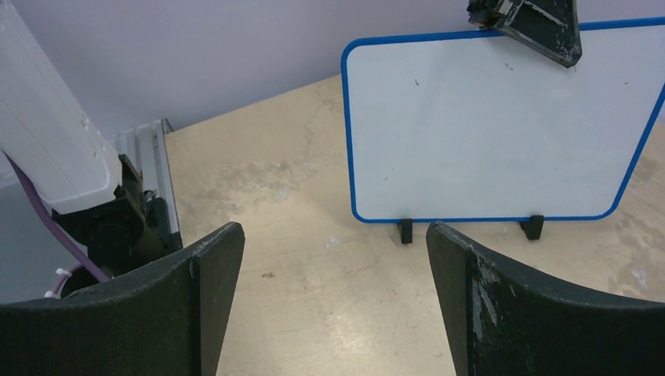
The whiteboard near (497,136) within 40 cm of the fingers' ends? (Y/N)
Y
